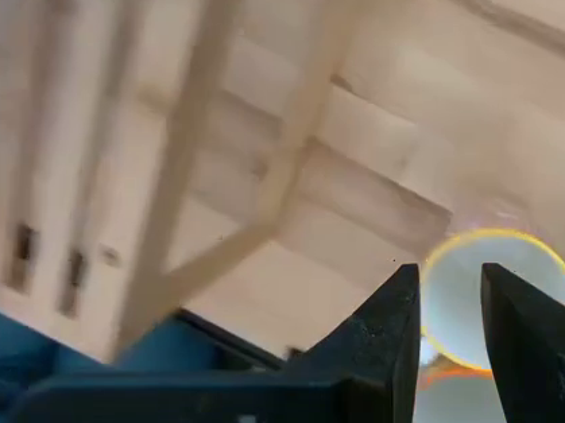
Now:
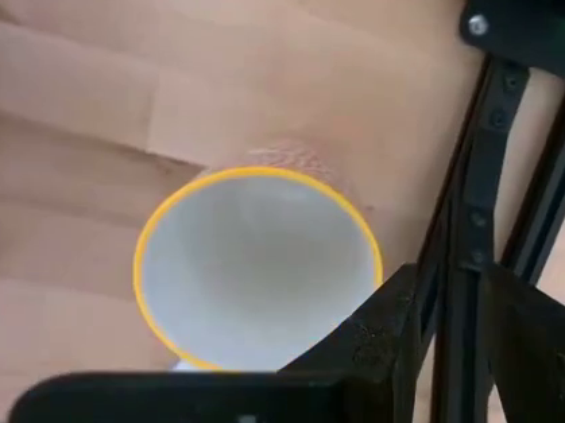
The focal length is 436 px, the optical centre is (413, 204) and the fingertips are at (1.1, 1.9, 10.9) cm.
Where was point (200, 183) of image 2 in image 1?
[471, 236]
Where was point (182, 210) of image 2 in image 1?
[458, 255]
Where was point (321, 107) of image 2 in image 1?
[531, 179]
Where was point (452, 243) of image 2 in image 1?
out of view
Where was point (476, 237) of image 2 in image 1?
out of view
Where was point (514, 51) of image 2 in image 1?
out of view
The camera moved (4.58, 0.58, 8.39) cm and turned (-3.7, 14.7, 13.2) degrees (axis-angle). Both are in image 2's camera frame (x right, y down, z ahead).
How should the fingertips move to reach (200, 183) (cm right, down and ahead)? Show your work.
Same point in image 1: (471, 236)
Lens distortion: small
Without the rotation = (471, 236) rotated by (3.7, -14.7, -13.2) degrees = (362, 207)
Disparity in x = 362 - 200 = 162 px
Pixels from centre = 362 - 413 = -51 px
Depth = (focal length * move right - pixels from centre * move ahead) / disparity = (436 * 4.58 - (-51) * 8.39) / 162 = (1996.88 - (-427.89)) / 162 = 2424.77 / 162 = 15.0 cm
Right of the camera = (x - centre x) * depth / focal length = (200 - 413) * 15.0 / 436 = -7.3 cm
Down from the camera = (y - centre y) * depth / focal length = (183 - 204) * 15.0 / 436 = -0.7 cm
From the fingertips = (right, down, depth) - fingertips = (-7.3, -0.7, 15.0) - (1.1, 1.9, 10.9) = (-8.4, -2.6, 4.1) cm
Between the fingers? no
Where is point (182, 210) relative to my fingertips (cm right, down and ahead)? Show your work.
Same point in image 1: (458, 255)
Lens distortion: small
Without the rotation = (458, 255) rotated by (3.7, -14.7, -13.2) degrees = (354, 228)
Disparity in x = 354 - 182 = 172 px
Pixels from centre = 354 - 413 = -59 px
Depth = (focal length * move right - pixels from centre * move ahead) / disparity = (436 * 4.58 - (-59) * 8.39) / 172 = (1996.88 - (-495.01)) / 172 = 2491.89 / 172 = 14.5 cm
Right of the camera = (x - centre x) * depth / focal length = (182 - 413) * 14.5 / 436 = -7.7 cm
Down from the camera = (y - centre y) * depth / focal length = (210 - 204) * 14.5 / 436 = 0.2 cm
From the fingertips = (right, down, depth) - fingertips = (-7.7, 0.2, 14.5) - (1.1, 1.9, 10.9) = (-8.8, -1.7, 3.6) cm
Between the fingers? no
